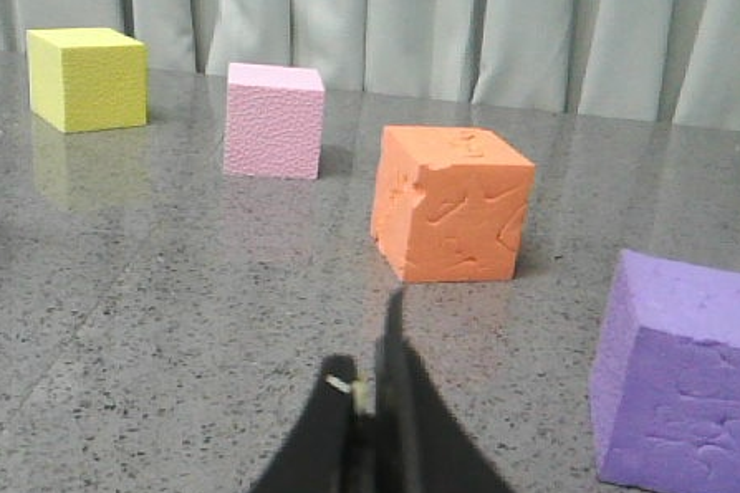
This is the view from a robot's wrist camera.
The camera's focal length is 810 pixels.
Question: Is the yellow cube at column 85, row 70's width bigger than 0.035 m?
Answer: Yes.

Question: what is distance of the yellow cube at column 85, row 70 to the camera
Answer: That's 0.554 m.

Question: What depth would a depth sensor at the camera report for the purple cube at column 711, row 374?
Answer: Somewhere near 0.252 m.

